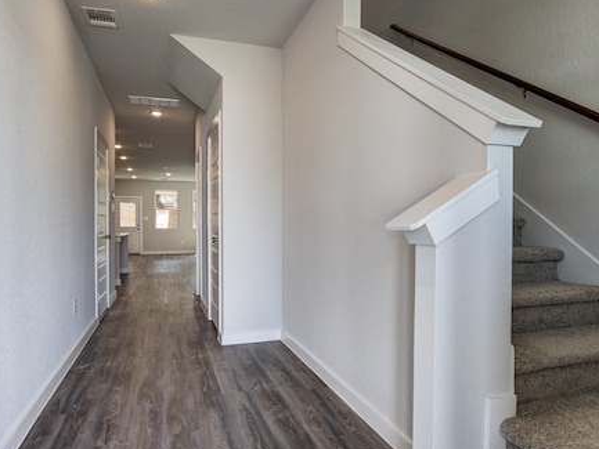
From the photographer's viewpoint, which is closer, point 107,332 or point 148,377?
point 148,377

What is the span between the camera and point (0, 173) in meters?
1.66

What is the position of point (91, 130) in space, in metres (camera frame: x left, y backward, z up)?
(2.05, -3.87, 0.93)

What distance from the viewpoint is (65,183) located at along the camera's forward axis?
2.82 meters

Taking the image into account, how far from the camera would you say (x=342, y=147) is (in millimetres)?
2409

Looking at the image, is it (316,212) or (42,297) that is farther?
(316,212)

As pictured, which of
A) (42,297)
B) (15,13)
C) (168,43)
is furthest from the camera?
(168,43)

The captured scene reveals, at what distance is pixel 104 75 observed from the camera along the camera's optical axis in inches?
162

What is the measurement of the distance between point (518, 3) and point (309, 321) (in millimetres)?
2521

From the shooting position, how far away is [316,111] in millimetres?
2777

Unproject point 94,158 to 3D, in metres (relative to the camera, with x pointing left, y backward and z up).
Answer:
(2.12, -4.06, 0.69)

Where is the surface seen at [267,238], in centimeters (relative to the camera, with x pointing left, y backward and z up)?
(29, -353, -12)

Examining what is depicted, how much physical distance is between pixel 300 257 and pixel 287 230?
40 cm

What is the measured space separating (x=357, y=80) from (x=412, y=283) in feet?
3.85

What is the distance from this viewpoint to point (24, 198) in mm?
1955

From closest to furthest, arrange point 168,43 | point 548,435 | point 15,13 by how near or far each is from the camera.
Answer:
1. point 548,435
2. point 15,13
3. point 168,43

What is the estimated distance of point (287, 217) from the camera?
340 cm

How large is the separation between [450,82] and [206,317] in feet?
12.0

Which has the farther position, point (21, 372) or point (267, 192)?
point (267, 192)

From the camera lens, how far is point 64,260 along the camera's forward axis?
2762 mm

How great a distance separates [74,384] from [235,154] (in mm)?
2078

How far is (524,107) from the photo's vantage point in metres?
2.49

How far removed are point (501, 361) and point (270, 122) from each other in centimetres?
269
